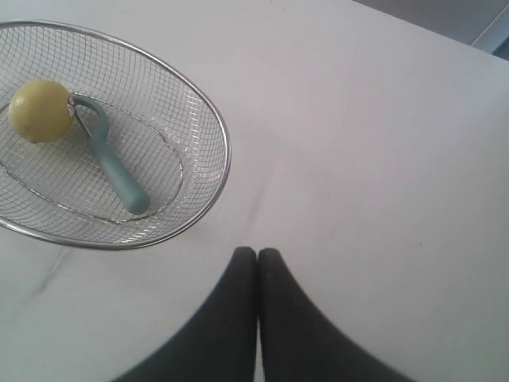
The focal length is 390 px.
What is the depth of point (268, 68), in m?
0.519
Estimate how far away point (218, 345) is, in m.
0.069
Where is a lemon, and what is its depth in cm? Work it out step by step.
Location: (40, 115)
Edges: (40, 79), (40, 142)
Apparent size = 142 − 79 = 63 px
Real size ≈ 5.9 cm
Depth = focal length × real size ÷ apparent size = 390 × 5.9 ÷ 63 = 36.5 cm
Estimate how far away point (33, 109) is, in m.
0.365
